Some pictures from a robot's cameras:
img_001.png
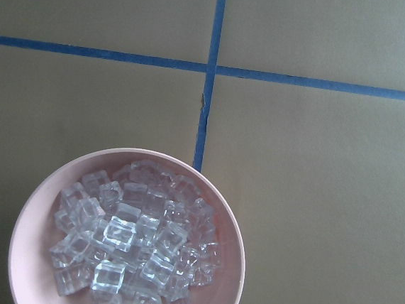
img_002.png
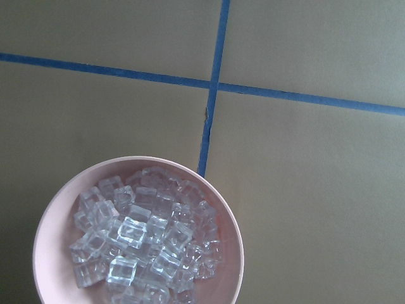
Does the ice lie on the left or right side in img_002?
left
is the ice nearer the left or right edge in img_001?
left
